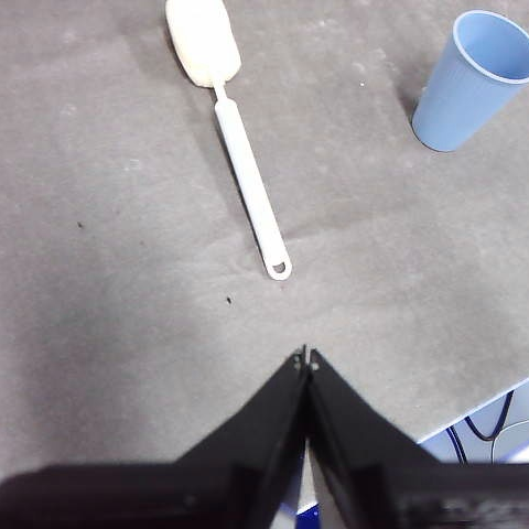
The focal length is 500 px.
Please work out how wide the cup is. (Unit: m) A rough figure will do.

0.07 metres

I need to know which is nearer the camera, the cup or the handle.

the handle

